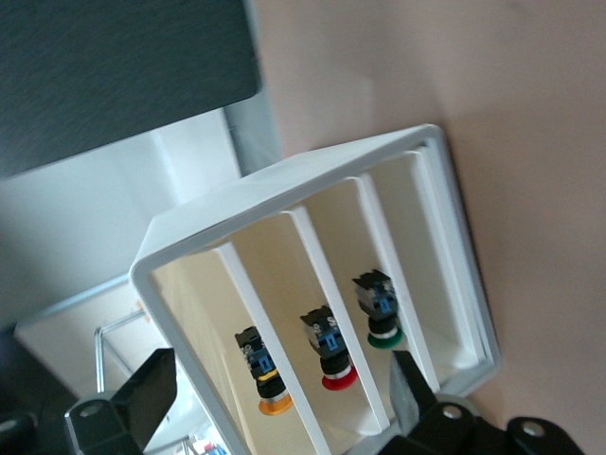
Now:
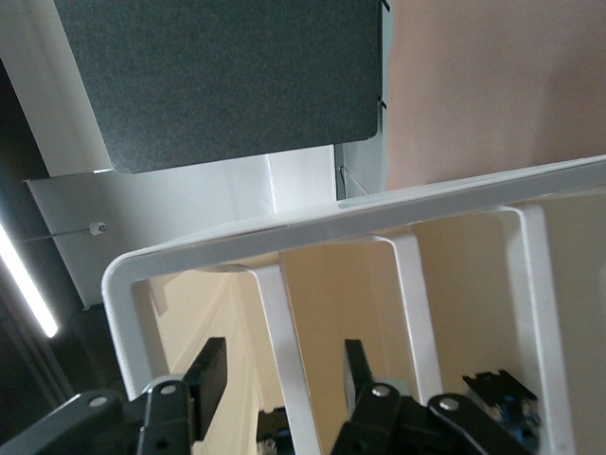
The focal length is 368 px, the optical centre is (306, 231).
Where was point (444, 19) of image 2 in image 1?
[295, 22]
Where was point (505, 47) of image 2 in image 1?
[340, 51]
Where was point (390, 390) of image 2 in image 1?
on the gripper
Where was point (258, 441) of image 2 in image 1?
[241, 348]
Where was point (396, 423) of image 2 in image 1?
on the gripper
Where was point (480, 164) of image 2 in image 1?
[343, 132]
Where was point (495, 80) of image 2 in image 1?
[339, 72]
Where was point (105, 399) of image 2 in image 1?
on the gripper
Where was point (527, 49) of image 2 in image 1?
[353, 54]
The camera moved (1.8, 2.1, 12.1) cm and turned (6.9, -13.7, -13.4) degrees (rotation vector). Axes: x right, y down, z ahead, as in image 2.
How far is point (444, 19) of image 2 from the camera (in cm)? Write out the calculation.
Same point in image 1: (295, 22)
Lens distortion: small
With the camera's turn undone = (295, 22) rotated by (-6.9, 13.7, 13.4) degrees = (425, 84)
Disparity in y = 84 - 19 = 65 px
Pixels from centre = 84 - 231 = -147 px
Depth = (focal length * move down - pixels from centre * move ahead) / disparity = (368 * 2.1 - (-147) * 12.1) / 65 = (772.8 - (-1778.7)) / 65 = 2551.5 / 65 = 39.3 cm
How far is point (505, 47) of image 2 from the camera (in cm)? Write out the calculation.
Same point in image 1: (340, 51)
Lens distortion: small
With the camera's turn undone = (340, 51) rotated by (-6.9, 13.7, 13.4) degrees = (465, 116)
Disparity in y = 116 - 47 = 69 px
Pixels from centre = 116 - 231 = -115 px
Depth = (focal length * move down - pixels from centre * move ahead) / disparity = (368 * 2.1 - (-115) * 12.1) / 69 = (772.8 - (-1391.5)) / 69 = 2164.3 / 69 = 31.4 cm
